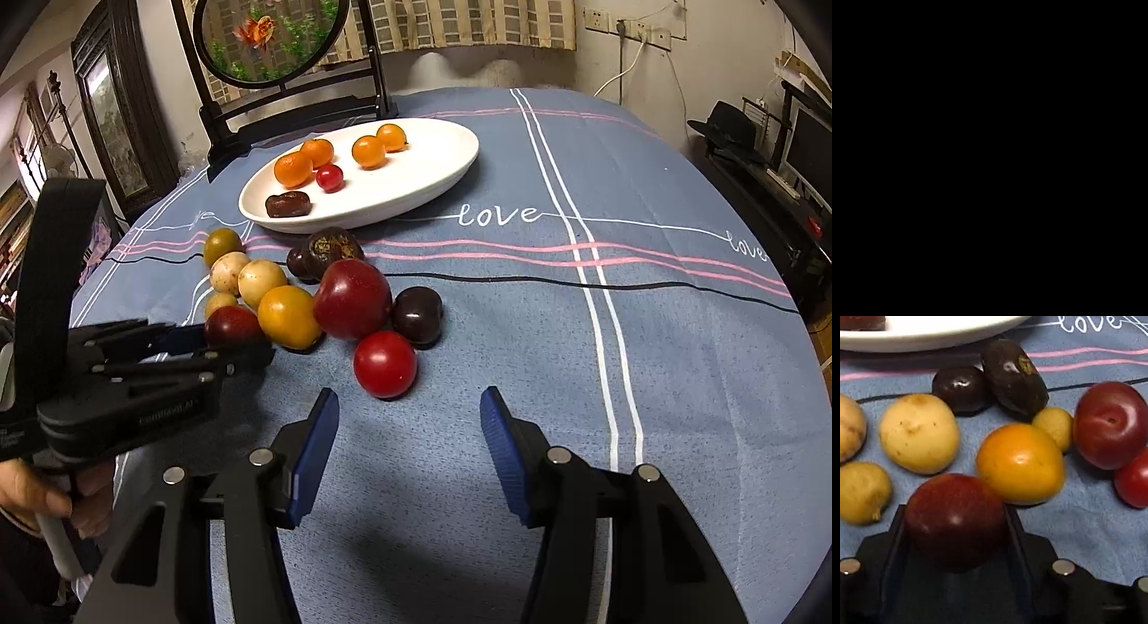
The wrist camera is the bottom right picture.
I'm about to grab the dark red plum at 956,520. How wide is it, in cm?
3.7 cm
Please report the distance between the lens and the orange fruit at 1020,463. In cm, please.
11.5 cm
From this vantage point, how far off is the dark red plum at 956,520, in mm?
96 mm
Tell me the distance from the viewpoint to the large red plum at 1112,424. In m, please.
0.111 m
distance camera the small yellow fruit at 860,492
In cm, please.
11.4 cm
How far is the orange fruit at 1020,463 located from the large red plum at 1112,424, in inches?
1.7 in
